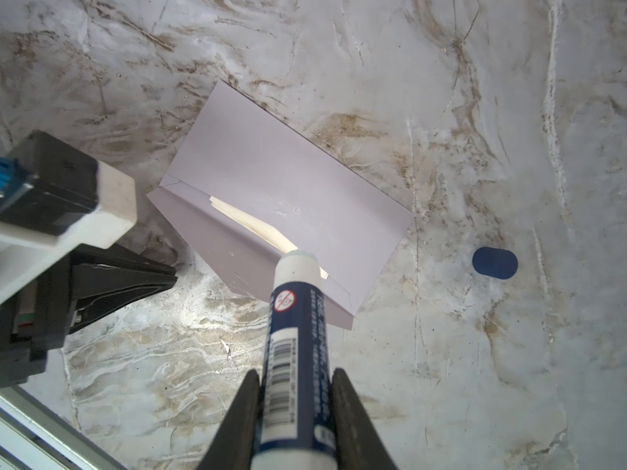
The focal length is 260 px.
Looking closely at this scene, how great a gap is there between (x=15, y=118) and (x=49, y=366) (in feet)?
0.73

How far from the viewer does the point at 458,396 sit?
0.903ft

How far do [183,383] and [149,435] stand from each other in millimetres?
60

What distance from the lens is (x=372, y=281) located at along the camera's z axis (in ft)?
0.85

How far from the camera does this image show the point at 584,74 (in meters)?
0.27

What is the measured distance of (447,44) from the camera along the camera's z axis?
0.838 feet

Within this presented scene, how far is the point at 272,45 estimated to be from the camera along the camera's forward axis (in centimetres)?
24.1

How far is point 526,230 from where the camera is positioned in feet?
0.89

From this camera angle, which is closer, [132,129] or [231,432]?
[231,432]

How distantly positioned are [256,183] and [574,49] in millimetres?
323

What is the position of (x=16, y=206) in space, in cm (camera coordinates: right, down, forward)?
(-12.1, -1.1, 9.9)

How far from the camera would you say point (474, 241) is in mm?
268

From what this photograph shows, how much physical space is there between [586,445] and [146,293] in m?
0.45

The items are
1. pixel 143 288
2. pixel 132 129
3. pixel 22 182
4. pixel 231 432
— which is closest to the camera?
pixel 231 432

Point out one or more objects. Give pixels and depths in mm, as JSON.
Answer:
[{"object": "blue cap", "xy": [494, 263], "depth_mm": 246}, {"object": "glue stick", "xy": [298, 326], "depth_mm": 98}]

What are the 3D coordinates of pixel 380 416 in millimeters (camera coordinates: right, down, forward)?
(65, 169, 269)

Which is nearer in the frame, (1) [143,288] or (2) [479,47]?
(1) [143,288]

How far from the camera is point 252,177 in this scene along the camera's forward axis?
0.24 metres
